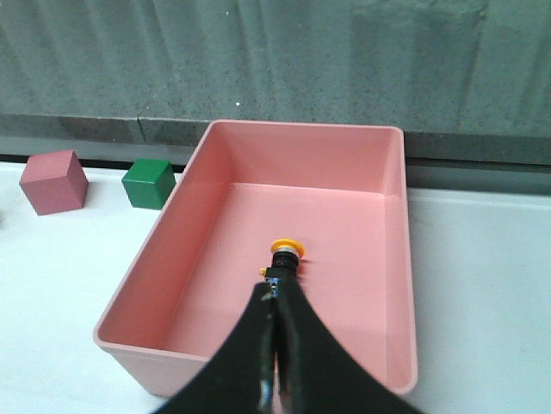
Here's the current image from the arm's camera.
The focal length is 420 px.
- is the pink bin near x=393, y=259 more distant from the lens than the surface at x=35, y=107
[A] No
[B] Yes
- [A]
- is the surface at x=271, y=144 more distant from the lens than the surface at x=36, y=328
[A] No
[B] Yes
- [B]
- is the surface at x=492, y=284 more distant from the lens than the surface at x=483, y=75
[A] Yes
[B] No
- [B]
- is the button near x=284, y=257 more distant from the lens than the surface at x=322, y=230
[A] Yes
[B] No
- [B]
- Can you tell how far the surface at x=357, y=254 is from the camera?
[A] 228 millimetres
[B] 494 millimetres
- [B]
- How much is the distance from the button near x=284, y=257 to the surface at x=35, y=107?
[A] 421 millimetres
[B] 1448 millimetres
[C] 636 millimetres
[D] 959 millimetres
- [A]
